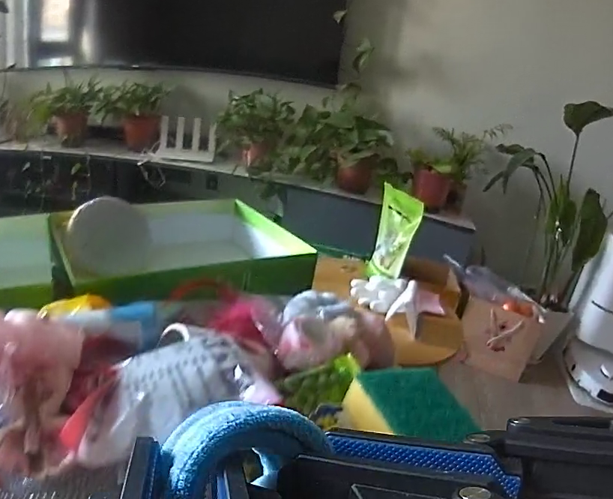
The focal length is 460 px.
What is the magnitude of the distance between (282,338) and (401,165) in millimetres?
1453

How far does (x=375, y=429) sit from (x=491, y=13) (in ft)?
5.848

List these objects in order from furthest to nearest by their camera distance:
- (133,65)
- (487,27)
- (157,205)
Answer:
(133,65), (487,27), (157,205)

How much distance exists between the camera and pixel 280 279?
20.26 inches

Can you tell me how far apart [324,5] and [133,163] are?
975mm

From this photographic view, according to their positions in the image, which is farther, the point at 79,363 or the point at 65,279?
the point at 65,279

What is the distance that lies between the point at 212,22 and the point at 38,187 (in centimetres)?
103.4

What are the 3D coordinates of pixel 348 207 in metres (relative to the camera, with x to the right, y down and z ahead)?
(0.149, -0.146, 1.597)

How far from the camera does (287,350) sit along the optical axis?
1.071 feet

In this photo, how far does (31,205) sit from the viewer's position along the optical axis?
1.825 meters

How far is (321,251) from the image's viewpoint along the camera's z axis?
4.818 feet

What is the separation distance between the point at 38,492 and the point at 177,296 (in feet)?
0.886

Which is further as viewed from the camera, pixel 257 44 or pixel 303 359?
pixel 257 44

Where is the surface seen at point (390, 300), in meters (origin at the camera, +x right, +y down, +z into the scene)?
(0.157, 0.089, 0.846)

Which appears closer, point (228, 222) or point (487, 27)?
point (228, 222)

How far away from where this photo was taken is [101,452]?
181mm

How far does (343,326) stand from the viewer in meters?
0.363

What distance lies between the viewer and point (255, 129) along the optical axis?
1573 millimetres

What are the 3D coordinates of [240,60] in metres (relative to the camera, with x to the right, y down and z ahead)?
(-0.218, -0.738, 1.685)

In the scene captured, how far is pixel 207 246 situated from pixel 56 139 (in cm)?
152.4

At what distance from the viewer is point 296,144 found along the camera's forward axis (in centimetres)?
160.0

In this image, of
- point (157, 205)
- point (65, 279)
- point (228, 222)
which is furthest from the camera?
point (228, 222)

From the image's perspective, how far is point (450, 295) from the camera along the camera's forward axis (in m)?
1.452
